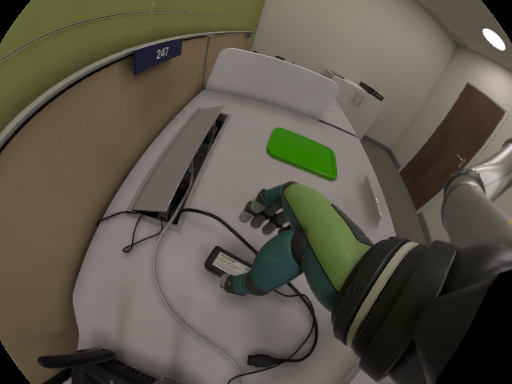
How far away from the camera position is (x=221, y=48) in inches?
26.23

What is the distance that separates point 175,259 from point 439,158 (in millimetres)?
3006

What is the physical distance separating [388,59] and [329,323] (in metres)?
2.942

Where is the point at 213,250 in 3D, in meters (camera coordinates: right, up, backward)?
(-0.066, -0.091, -0.261)

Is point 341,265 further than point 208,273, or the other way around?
point 208,273

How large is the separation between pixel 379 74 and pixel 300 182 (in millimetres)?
2635

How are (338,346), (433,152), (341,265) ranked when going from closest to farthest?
(341,265), (338,346), (433,152)

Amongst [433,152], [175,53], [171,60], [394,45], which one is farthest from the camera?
[433,152]

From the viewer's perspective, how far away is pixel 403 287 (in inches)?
1.48

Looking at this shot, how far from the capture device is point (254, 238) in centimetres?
32.0

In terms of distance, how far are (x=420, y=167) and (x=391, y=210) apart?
3.538 ft

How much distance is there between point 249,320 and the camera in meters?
0.230

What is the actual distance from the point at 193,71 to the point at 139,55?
1.161 ft

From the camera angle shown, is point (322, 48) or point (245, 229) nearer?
point (245, 229)

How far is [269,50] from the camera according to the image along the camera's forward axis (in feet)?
5.907

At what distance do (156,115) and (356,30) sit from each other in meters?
2.568

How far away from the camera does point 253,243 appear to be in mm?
314

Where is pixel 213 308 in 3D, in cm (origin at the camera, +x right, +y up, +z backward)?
(-6.6, -18.0, -22.9)

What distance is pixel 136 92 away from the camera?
0.274 meters

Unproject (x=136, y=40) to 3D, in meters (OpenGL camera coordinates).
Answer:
(-0.263, 0.334, -0.227)

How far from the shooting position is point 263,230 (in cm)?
21.5

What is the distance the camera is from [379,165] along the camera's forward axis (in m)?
2.219
